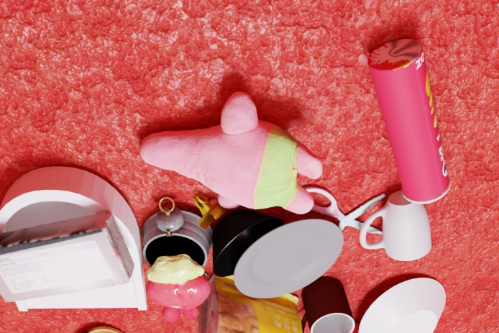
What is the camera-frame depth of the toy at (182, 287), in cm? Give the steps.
Edges: (176, 255), (175, 320)
Real size parallel to the image plane ≈ 9.5 cm
Apparent size = sqrt((176 - 175)^2 + (320 - 255)^2) = 65 px
Focal length ≈ 660 px
Distance from the camera = focal length * real size / apparent size = 660 * 9.5 / 65 = 96.5 cm
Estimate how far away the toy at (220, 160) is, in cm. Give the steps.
Edges: (162, 131), (305, 213)
Real size parallel to the image plane ≈ 21.4 cm
Apparent size = sqrt((305 - 162)^2 + (213 - 131)^2) = 165 px
Distance from the camera = focal length * real size / apparent size = 660 * 21.4 / 165 = 85.6 cm
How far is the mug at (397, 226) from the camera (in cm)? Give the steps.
Edges: (359, 234), (430, 234)
Real size parallel to the image plane ≈ 10.7 cm
Apparent size = 430 - 359 = 71 px
Distance from the camera = focal length * real size / apparent size = 660 * 10.7 / 71 = 99.5 cm
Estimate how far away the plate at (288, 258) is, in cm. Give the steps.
Edges: (236, 287), (340, 229)
Real size parallel to the image plane ≈ 18.1 cm
Apparent size = sqrt((340 - 236)^2 + (287 - 229)^2) = 119 px
Distance from the camera = focal length * real size / apparent size = 660 * 18.1 / 119 = 100.4 cm
